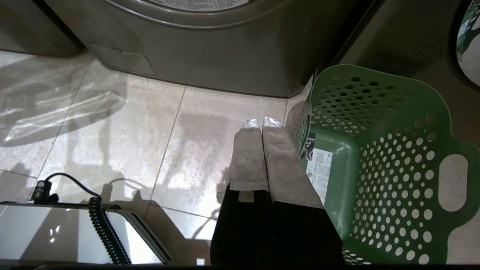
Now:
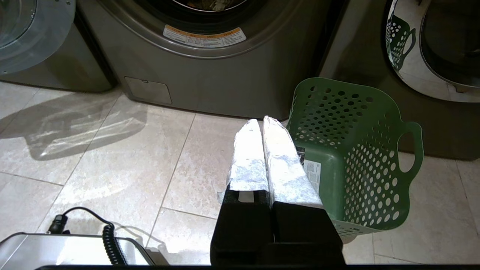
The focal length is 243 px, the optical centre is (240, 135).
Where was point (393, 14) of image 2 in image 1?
out of view
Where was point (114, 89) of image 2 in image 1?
[83, 52]
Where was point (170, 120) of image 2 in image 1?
[156, 95]
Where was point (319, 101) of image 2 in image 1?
[342, 90]
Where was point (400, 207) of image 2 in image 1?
[432, 251]
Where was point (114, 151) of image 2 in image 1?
[91, 135]
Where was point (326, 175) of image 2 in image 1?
[338, 167]
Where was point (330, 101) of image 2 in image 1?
[356, 91]
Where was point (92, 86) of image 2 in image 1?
[55, 49]
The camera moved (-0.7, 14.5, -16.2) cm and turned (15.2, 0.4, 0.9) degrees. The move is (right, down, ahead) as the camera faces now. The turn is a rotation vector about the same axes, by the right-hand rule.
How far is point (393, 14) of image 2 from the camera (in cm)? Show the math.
Same point in image 1: out of view, so can't triangulate
Depth by eye ≈ 51.3 cm
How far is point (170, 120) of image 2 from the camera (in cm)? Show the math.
Same point in image 1: (156, 95)
Lens distortion: small
With the camera's turn undone = (156, 95) rotated by (-15.2, -0.4, -0.9) degrees = (155, 161)
Shift in y = 161 - 120 = 41 px
Pixels from centre = 161 - 135 = 26 px
Depth = (focal length · move down - pixels from centre · move ahead) / shift = (243 · 14.5 - 26 · (-16.2)) / 41 = (3523.5 - (-421.2)) / 41 = 3944.7 / 41 = 96.2 cm
